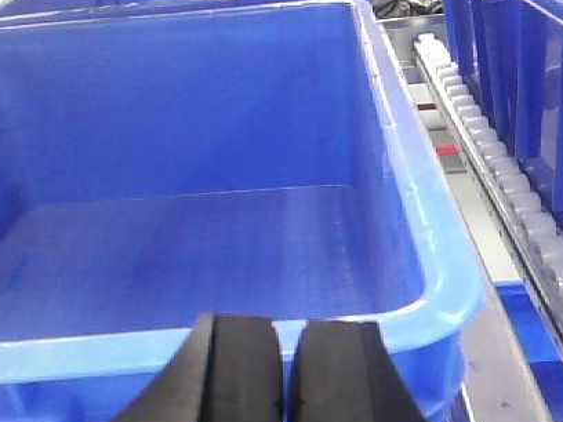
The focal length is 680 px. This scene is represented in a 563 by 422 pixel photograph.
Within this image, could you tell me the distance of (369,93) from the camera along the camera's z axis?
360 millimetres

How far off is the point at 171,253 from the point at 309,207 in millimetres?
121

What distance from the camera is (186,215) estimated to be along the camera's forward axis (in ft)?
1.87

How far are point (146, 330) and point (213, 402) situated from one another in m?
0.36

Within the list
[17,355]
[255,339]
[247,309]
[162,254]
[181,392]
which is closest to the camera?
[181,392]

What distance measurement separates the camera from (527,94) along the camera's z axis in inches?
22.08

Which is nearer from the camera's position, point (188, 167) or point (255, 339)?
point (255, 339)

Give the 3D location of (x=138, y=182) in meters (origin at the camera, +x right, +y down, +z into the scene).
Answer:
(-0.125, -0.025, 0.596)

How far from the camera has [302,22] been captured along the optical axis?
0.54 m

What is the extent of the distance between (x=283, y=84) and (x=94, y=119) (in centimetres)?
16.2

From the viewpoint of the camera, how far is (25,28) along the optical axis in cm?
54.0

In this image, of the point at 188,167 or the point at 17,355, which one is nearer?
the point at 17,355

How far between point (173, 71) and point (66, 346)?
1.353ft

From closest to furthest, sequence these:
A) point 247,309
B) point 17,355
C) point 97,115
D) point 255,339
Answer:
point 255,339 → point 17,355 → point 247,309 → point 97,115

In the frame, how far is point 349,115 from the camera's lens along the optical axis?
0.56 meters

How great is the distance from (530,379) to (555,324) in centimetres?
12.8

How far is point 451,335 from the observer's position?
17.1cm

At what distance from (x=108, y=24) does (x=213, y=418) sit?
49.8 centimetres

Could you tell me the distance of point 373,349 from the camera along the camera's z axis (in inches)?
4.40

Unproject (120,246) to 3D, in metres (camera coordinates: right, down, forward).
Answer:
(-0.128, 0.028, 0.539)

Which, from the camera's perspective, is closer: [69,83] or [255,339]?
[255,339]

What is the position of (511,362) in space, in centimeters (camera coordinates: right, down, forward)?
(12.0, 7.9, 35.9)

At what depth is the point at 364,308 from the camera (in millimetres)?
444
